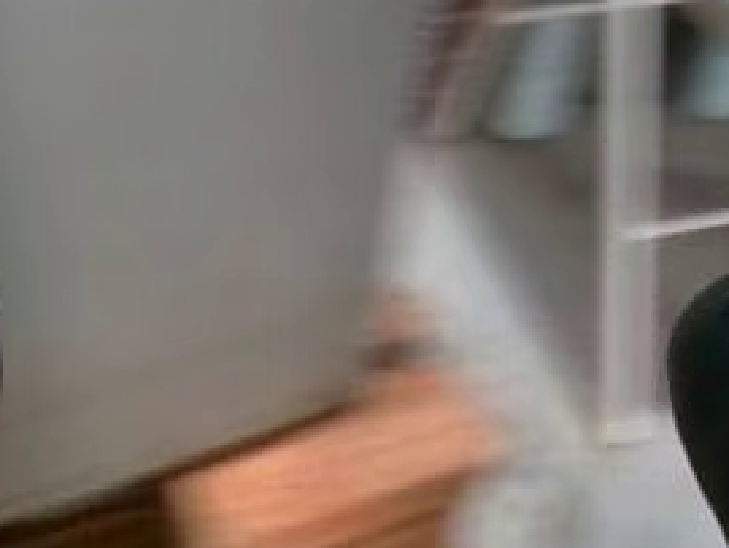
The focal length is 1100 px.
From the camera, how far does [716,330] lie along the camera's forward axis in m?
0.100

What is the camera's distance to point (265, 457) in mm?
774

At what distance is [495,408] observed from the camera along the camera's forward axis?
102.4 cm

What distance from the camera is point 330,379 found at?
30.15 inches

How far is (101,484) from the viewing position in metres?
0.714

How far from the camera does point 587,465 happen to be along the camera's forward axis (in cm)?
99.2

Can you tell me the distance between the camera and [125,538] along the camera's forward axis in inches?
35.87

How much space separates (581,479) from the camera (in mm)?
984
